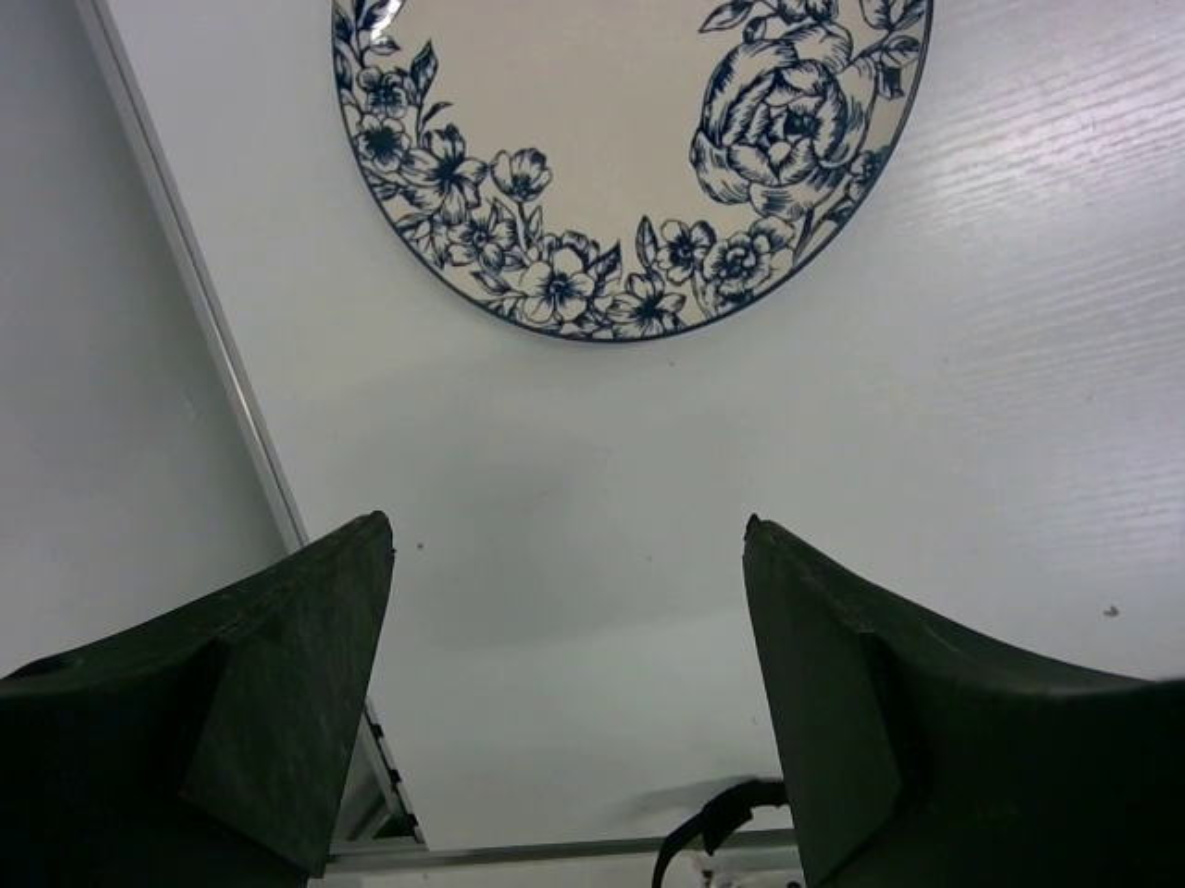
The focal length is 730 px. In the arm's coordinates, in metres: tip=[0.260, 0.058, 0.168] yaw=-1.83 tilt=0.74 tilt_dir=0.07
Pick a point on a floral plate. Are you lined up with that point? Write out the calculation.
Floral plate: pixel (630, 111)
Spot straight below the gripper: (692, 421)
Error right in the image ≈ -0.024 m
Error up in the image ≈ 0.121 m
Image right, in the arm's axes = (cos(yaw), sin(yaw)) = (cos(-1.83), sin(-1.83)) = (-0.256, -0.967)
Image up, in the arm's axes = (-sin(yaw), cos(yaw)) = (0.967, -0.256)
Move = error right × image right + error up × image up = -0.024 × (-0.256, -0.967) + 0.121 × (0.967, -0.256) = (0.123, -0.008) m
Target = tip + move = (0.260, 0.058) + (0.123, -0.008) = (0.383, 0.050) m
Length of the move = √(0.123² + (-0.008)²) = 0.123 m
Lined up (within 0.02 m)? 0.123 ≥ 0.02, so no
